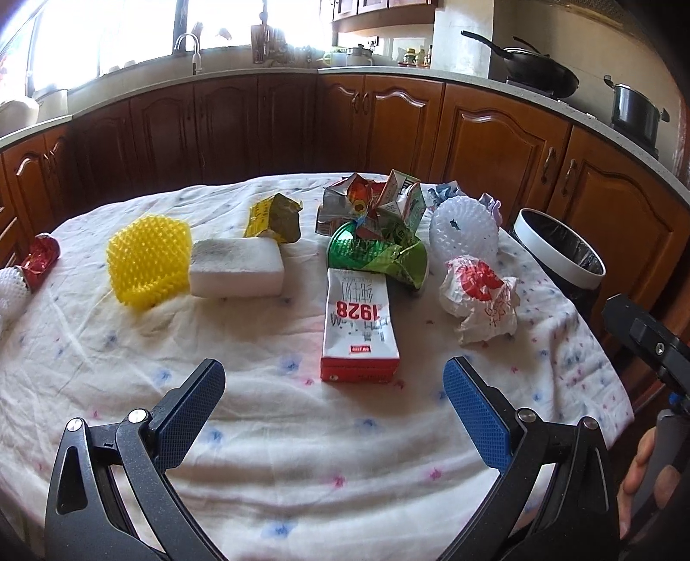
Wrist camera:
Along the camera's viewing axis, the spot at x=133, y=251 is 7.2 in out.
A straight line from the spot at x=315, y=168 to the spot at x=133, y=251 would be 60.4 in long.
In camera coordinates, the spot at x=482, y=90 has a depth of 21.3 in.
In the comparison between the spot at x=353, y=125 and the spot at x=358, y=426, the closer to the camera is the spot at x=358, y=426.
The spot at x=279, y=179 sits 16.2 in from the camera.
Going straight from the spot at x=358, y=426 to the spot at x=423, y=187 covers 16.9 in.
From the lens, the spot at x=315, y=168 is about 61.1 in away.
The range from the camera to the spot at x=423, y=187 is 17.6 in.
